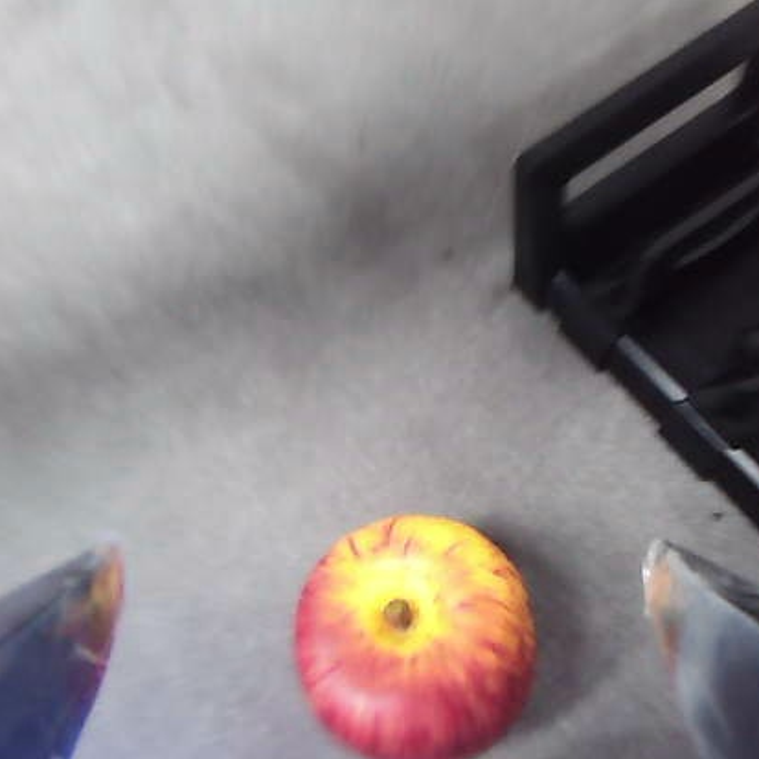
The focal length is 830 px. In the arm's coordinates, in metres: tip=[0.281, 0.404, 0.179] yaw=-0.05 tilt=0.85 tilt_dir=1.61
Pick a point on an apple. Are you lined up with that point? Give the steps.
Apple: at (412, 634)
Where the gripper would land, going straight down: (420, 665)
Offset right in the image ≈ -0.001 m
Offset up in the image ≈ 0.009 m
Image right, in the arm's axes = (cos(yaw), sin(yaw)) = (cos(-0.05), sin(-0.05)) = (0.999, -0.050)
Image up, in the arm's axes = (-sin(yaw), cos(yaw)) = (0.050, 0.999)
Move = offset right · image right + offset up · image up = -0.001 · (0.999, -0.050) + 0.009 · (0.050, 0.999) = (-0.001, 0.009) m
Target = tip + move = (0.281, 0.404) + (-0.001, 0.009) = (0.280, 0.413) m
Distance to move = √((-0.001)² + 0.009²) = 0.009 m
Lined up (within 0.02 m)? 0.009 < 0.02, so yes
